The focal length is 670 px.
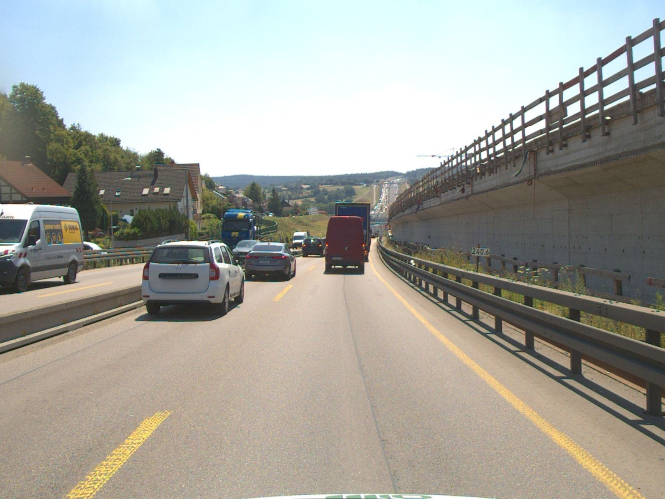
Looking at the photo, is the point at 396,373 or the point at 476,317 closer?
the point at 396,373

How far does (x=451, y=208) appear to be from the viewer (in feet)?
130

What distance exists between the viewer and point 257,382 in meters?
7.47

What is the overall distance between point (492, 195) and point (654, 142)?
1446 centimetres

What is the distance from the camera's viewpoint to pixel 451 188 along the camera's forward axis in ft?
120

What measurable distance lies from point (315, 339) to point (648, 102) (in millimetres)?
8240

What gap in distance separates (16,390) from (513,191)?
20.5 metres

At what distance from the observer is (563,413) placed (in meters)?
6.26

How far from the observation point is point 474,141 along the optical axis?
94.5 ft

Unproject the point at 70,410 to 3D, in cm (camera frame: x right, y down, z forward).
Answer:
(-241, 141, 622)

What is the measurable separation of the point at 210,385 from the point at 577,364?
4508 millimetres

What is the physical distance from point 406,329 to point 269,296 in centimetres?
742

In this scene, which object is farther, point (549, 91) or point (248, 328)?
point (549, 91)

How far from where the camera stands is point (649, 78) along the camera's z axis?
12952 mm

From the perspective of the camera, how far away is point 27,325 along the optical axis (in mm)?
10161

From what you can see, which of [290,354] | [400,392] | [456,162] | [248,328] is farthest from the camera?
[456,162]

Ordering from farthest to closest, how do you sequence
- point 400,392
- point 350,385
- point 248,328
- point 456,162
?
point 456,162 → point 248,328 → point 350,385 → point 400,392

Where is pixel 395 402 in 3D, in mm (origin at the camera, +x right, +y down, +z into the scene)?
(614, 1425, 6556)

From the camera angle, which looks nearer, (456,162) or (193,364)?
(193,364)

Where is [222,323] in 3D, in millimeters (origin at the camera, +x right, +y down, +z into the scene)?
(-2122, 1361, 12974)

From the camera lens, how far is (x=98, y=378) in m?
7.68

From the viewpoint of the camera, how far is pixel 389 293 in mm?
20659

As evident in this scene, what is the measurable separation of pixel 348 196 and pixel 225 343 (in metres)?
39.4
